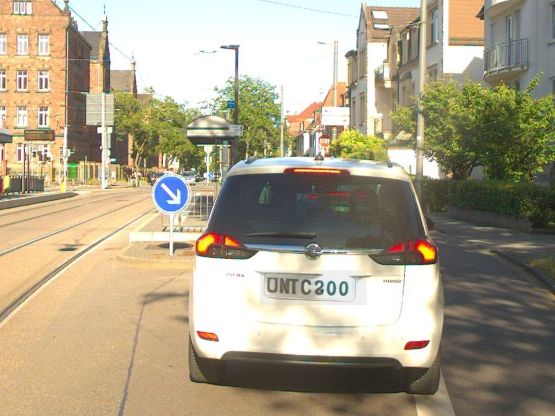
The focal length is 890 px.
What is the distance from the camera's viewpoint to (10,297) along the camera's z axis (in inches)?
431

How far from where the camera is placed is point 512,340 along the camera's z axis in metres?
8.78

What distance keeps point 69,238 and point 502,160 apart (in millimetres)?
14847

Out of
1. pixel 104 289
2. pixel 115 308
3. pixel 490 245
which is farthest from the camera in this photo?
pixel 490 245

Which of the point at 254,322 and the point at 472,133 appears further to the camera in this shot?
the point at 472,133

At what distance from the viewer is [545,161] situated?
34468 millimetres

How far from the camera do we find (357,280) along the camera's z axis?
589 centimetres

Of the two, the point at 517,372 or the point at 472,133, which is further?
the point at 472,133

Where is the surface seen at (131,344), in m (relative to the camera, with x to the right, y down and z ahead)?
(-1.31, 1.16, 8.03)

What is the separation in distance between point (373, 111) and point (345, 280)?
2430 inches

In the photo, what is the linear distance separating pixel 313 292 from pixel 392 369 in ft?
3.58

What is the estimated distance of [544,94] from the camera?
34.4 m

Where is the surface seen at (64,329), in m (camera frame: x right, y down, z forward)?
(-2.09, 1.13, 8.78)

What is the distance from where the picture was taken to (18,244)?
62.7ft

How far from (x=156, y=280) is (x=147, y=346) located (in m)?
4.89

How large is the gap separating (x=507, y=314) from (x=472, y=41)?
1624 inches

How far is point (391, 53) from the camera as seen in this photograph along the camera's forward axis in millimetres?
65908

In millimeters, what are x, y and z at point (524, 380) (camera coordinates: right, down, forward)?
(1935, 1282, 7024)

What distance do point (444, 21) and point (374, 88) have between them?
17485 millimetres

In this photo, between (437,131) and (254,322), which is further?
(437,131)

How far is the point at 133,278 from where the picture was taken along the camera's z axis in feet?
42.2

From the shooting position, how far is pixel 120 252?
16676 mm

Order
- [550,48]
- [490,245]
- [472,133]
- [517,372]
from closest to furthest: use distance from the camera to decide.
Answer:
[517,372] < [490,245] < [472,133] < [550,48]
